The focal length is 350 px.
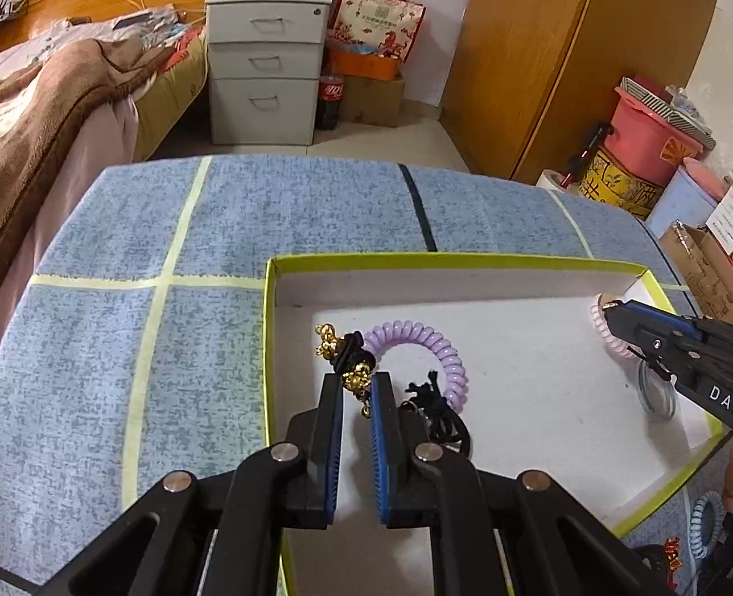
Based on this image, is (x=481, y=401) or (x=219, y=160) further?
(x=219, y=160)

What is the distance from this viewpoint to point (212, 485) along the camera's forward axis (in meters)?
0.064

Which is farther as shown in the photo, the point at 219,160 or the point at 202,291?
the point at 219,160

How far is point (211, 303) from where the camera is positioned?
0.163 metres

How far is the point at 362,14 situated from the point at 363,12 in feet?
0.037

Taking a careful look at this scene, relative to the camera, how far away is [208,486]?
64 millimetres

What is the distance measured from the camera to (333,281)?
0.164 metres

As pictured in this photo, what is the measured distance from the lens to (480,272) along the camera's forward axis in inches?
7.10

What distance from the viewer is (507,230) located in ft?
0.796

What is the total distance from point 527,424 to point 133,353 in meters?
0.193

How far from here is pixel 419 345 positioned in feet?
0.554

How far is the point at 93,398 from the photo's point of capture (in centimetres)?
11.8

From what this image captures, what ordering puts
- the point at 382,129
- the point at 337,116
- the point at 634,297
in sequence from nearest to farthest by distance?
the point at 634,297, the point at 337,116, the point at 382,129

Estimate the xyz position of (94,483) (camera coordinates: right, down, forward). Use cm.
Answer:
(-11.1, 7.7, 9.6)

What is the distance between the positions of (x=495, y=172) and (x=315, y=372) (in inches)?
45.12

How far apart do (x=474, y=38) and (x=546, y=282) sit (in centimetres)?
141.8

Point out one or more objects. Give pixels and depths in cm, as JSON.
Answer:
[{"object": "tray", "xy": [473, 261], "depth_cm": 17.4}]

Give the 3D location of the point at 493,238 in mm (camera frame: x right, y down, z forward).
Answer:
(90, -41, 234)
